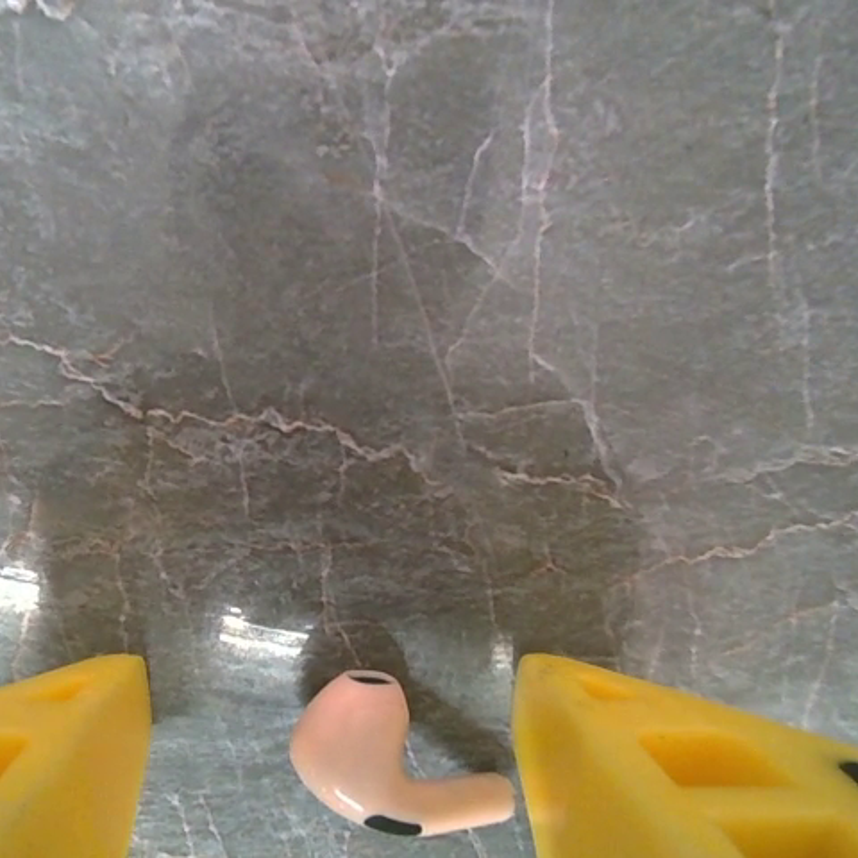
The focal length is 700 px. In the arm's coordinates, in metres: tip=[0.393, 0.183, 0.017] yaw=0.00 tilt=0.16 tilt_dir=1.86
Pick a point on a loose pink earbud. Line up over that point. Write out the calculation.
Loose pink earbud: at (376, 765)
Spot straight below the gripper: (331, 686)
Offset right in the image ≈ 0.006 m
Offset up in the image ≈ -0.005 m
Image right, in the arm's axes = (cos(yaw), sin(yaw)) = (cos(0.00), sin(0.00)) = (1.000, 0.000)
Image up, in the arm's axes = (-sin(yaw), cos(yaw)) = (0.000, 1.000)
Move = offset right * image right + offset up * image up = 0.006 * (1.000, 0.000) + (-0.005) * (0.000, 1.000) = (0.006, -0.005) m
Goal = tip + move = (0.393, 0.183) + (0.006, -0.005) = (0.399, 0.178) m
Distance to move = sqrt(0.006^2 + (-0.005)^2) = 0.008 m
Lined up to begin with (within 0.02 m)? 0.008 < 0.02, so yes
